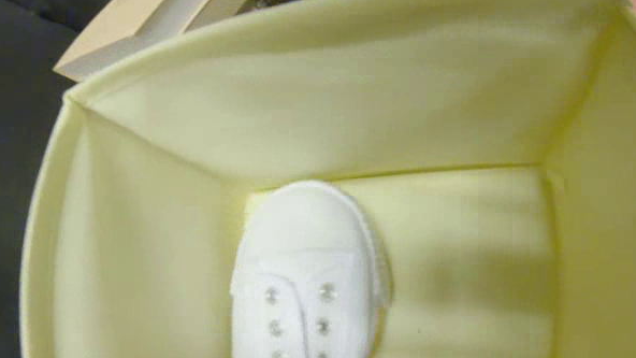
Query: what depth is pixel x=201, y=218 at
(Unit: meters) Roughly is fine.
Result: 0.17 m.
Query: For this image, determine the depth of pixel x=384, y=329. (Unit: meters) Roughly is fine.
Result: 0.17 m.
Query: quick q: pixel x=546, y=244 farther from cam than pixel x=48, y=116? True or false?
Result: False.
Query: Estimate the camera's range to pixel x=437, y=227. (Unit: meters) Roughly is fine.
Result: 0.19 m.
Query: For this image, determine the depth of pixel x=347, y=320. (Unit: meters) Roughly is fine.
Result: 0.14 m.
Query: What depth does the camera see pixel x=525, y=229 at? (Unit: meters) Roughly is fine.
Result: 0.17 m.
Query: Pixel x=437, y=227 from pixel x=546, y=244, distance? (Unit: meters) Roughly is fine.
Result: 0.07 m.
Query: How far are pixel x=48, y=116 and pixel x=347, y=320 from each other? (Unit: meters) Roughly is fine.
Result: 0.61 m.
